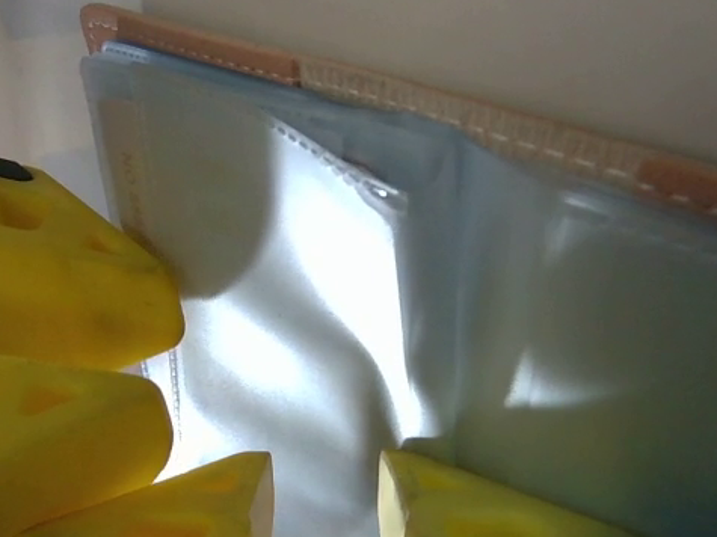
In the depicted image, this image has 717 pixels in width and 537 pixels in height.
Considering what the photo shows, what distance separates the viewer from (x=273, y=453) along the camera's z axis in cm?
11.6

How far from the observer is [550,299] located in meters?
0.065

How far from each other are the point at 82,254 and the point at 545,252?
0.073m

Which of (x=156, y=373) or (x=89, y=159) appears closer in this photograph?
(x=156, y=373)

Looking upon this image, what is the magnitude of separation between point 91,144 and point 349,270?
0.102 metres

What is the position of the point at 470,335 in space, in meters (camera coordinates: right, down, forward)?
(0.014, 0.008, 0.075)

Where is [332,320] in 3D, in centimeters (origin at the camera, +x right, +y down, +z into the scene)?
(-0.4, 0.8, 8.8)

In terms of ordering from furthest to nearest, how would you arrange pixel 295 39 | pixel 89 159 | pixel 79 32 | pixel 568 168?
pixel 89 159 > pixel 79 32 > pixel 295 39 > pixel 568 168

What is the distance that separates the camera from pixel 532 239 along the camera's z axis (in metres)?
0.063

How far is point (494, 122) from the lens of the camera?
6.2cm

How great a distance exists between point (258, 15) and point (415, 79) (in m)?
0.029

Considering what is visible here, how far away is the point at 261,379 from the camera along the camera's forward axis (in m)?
0.108

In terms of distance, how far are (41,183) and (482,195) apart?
83mm

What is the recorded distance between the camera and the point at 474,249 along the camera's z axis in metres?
0.070

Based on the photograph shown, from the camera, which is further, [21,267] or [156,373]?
[156,373]

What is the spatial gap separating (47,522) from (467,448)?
0.176 feet

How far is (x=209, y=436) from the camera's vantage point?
0.131 meters

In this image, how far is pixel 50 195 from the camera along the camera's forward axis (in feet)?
0.342

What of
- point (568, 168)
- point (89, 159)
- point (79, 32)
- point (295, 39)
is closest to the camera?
point (568, 168)

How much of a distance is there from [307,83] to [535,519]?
0.203ft

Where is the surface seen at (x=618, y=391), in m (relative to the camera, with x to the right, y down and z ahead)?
(0.027, 0.013, 0.063)

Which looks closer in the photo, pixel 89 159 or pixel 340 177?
pixel 340 177

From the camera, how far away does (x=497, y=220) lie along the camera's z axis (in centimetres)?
6.5
